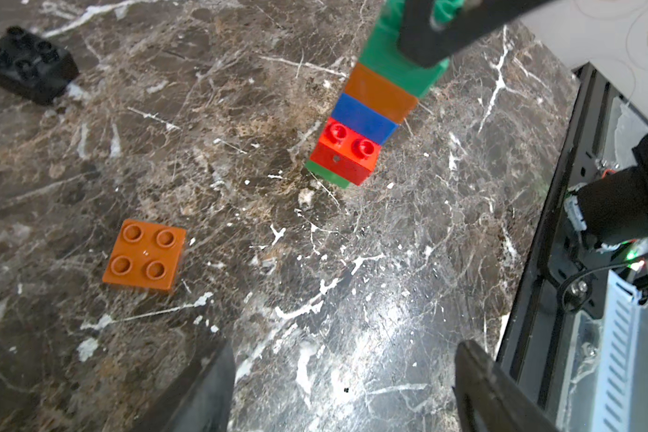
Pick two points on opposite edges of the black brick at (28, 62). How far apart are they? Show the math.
Real size ≈ 3.6 cm
Endpoints: (12, 93), (42, 37)
Size in the image = √((42 − 12)² + (93 − 37)²) = 64 px
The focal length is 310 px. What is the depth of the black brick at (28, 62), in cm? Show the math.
Depth = focal length × real size / size in the image = 310 × 3.6 / 64 = 17.4 cm
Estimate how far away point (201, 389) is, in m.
0.075
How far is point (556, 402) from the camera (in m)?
0.249
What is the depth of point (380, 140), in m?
0.161
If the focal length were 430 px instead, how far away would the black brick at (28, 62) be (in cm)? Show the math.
Depth = focal length × real size / size in the image = 430 × 3.6 / 64 = 24.2 cm
